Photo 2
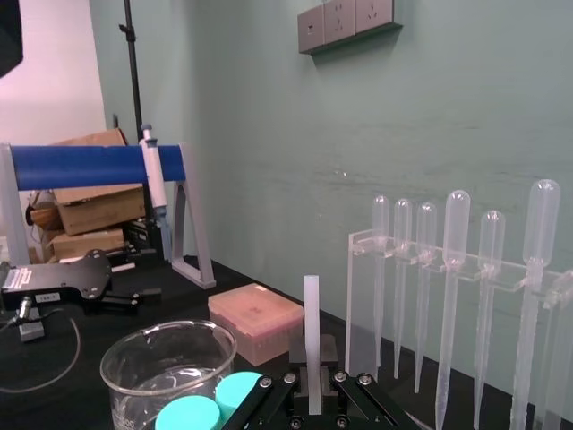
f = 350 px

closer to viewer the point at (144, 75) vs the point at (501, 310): point at (501, 310)
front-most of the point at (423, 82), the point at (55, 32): point at (423, 82)
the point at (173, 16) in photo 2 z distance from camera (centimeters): 133
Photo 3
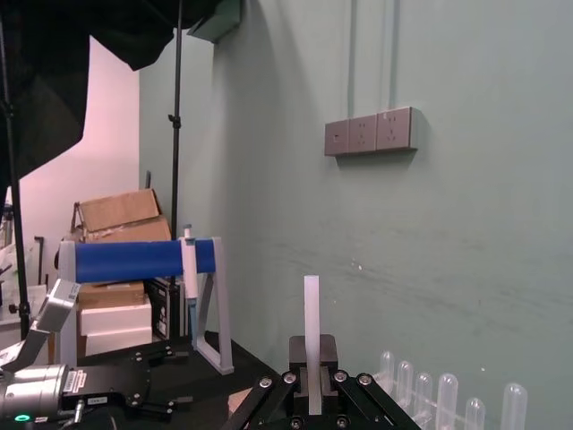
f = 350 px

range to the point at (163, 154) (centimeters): 207
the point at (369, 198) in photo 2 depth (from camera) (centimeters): 79
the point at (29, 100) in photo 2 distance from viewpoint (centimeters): 204
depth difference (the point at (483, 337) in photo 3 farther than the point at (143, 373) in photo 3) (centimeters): 20
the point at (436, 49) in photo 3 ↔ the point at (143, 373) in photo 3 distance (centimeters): 78
